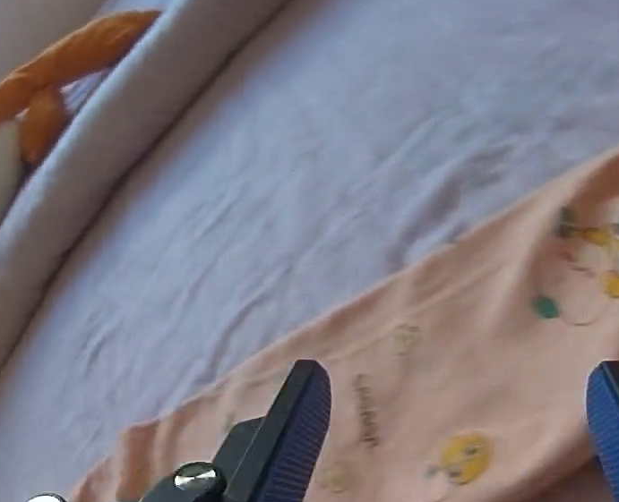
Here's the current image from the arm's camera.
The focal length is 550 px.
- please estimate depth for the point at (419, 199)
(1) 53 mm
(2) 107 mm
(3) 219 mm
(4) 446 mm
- 3
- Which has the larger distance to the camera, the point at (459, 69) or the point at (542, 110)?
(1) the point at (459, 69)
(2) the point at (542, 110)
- 1
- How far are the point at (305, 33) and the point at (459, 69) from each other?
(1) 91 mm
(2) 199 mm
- 2
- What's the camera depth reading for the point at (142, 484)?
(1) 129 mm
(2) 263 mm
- 2
